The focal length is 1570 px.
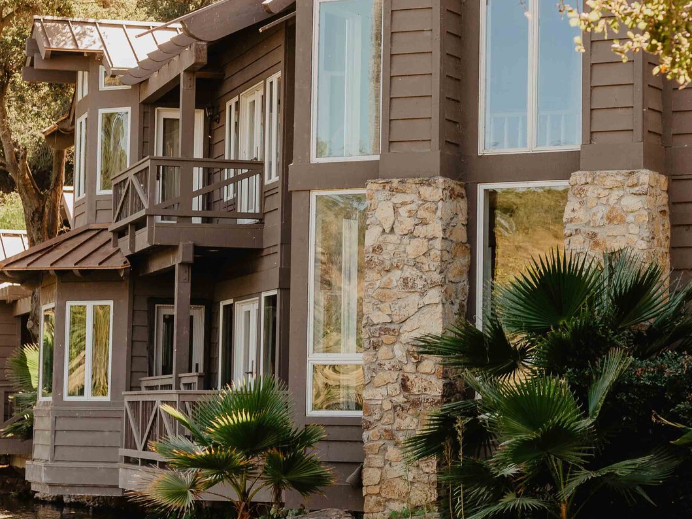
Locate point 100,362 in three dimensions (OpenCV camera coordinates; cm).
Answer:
(-371, 156, 2399)

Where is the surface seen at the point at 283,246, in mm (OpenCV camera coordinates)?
(-775, -160, 19467)

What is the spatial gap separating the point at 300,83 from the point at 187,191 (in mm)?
3561

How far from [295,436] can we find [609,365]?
3.86 m

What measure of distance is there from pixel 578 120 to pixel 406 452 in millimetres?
3997

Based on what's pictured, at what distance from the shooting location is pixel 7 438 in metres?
27.0

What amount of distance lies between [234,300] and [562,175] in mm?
6810

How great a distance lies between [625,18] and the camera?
466 inches

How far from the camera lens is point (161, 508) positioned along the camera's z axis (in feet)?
70.2

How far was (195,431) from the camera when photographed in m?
16.3

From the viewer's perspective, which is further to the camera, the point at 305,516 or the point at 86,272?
the point at 86,272

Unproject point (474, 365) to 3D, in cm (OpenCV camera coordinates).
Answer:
(122, 100, 1482)

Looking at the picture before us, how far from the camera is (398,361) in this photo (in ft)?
53.9

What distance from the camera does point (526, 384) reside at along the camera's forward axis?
13674 millimetres

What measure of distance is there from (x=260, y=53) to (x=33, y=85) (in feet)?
39.5

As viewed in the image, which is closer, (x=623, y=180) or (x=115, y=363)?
(x=623, y=180)

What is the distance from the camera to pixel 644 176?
15780mm

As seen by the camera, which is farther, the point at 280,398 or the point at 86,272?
the point at 86,272

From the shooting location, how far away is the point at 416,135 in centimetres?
1686

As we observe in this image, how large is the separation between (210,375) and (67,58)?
613 cm

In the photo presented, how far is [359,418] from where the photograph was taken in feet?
57.3
